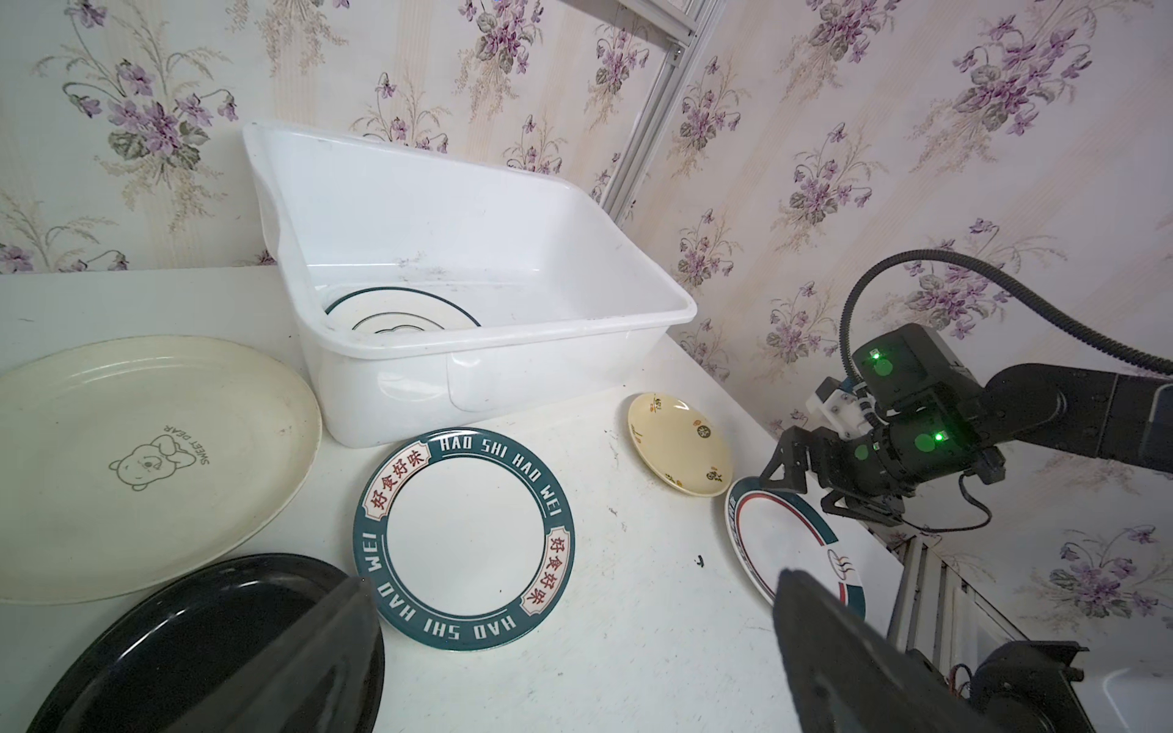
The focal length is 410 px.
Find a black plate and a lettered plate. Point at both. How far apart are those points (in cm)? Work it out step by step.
Black plate: pixel (201, 627), depth ≈ 24.1 cm
Lettered plate: pixel (462, 515), depth ≈ 35.8 cm
Gap in the image plane ≈ 12.2 cm
Depth gap = 35.8 − 24.1 = 11.7 cm
Distance = √(gap in the image plane² + depth gap²) = √(12.2² + 11.7²) = 16.9 cm
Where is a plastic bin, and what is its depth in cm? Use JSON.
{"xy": [495, 237], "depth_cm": 62.7}
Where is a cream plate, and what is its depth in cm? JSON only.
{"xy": [160, 436], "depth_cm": 30.6}
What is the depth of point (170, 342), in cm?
33.9
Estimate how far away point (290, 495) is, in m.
0.299
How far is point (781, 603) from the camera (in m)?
0.093
